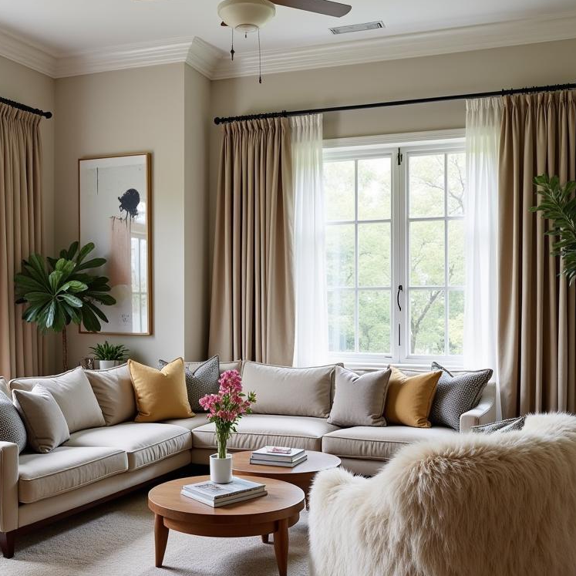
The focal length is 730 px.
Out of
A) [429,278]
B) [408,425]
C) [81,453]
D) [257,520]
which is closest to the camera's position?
[257,520]

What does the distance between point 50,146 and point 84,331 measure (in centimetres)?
158

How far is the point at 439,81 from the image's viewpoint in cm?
561

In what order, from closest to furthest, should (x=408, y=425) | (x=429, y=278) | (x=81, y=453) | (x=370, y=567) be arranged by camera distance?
(x=370, y=567) → (x=81, y=453) → (x=408, y=425) → (x=429, y=278)

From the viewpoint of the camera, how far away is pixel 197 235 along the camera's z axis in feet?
19.6

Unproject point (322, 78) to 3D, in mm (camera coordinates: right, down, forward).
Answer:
(276, -1677, 5895)

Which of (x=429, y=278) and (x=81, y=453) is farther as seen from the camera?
(x=429, y=278)

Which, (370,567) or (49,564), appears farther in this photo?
(49,564)

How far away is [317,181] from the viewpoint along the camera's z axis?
5826mm

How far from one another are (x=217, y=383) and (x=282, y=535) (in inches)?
88.4

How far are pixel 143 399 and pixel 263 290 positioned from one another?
56.2 inches

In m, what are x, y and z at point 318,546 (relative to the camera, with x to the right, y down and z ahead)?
(0.12, 1.00, 2.81)

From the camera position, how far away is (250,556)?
11.4ft

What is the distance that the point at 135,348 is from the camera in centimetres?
588

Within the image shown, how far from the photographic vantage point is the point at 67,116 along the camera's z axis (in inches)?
242

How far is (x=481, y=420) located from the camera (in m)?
4.46

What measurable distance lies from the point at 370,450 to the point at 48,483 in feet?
6.15

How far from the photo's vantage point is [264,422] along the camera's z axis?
4836 mm

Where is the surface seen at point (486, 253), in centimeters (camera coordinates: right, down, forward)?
(145, -25, 540)

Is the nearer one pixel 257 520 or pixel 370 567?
pixel 370 567

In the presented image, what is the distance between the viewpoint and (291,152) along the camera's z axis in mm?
5856

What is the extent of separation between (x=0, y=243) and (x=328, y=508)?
145 inches

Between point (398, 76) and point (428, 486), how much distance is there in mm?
4056
